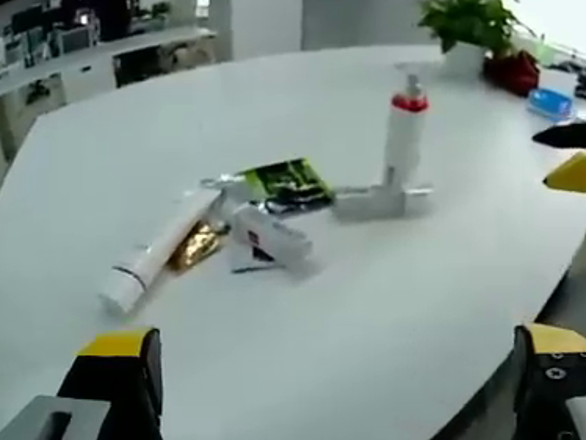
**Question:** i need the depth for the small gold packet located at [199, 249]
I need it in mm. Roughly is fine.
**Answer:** 344 mm

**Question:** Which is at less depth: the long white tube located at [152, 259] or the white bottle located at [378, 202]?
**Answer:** the long white tube

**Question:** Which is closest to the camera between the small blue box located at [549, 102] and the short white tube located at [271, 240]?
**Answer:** the short white tube

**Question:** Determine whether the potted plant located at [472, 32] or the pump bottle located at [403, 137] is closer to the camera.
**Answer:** the pump bottle

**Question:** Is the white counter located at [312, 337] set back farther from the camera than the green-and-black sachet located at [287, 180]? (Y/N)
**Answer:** N

